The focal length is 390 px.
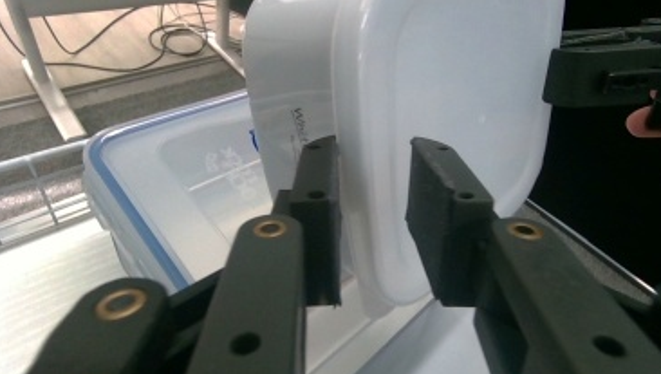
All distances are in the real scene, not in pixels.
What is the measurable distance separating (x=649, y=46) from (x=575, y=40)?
0.090 feet

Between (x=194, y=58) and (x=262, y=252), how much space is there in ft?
6.459

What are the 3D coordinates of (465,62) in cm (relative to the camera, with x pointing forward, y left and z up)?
(15.5, -5.4, 5.0)

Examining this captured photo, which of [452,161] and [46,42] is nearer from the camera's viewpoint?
[452,161]

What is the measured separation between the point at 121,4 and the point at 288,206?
1.685 metres

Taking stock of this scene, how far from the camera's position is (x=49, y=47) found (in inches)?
64.38

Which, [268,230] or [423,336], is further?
[423,336]

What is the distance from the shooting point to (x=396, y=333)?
427mm

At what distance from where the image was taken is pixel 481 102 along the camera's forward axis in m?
0.169

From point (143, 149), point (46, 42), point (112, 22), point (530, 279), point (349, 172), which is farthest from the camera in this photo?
point (112, 22)

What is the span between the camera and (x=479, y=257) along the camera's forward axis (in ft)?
0.256

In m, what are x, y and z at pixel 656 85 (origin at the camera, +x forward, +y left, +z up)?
(0.152, -0.133, 0.041)

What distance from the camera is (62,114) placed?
54.01 inches

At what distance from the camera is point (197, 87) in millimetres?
1702

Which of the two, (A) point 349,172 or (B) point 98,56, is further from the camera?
(B) point 98,56

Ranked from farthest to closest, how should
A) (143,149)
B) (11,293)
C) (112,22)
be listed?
(112,22), (11,293), (143,149)

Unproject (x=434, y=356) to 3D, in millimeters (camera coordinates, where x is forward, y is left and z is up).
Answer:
(434, -116, -189)

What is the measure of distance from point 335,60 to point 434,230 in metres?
0.057

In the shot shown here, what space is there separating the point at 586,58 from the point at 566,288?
0.135 meters

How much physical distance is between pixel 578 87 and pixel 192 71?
71.97 inches

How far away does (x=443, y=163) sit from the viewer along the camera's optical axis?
9.6 centimetres

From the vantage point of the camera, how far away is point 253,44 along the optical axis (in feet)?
0.481

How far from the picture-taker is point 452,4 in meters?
0.134
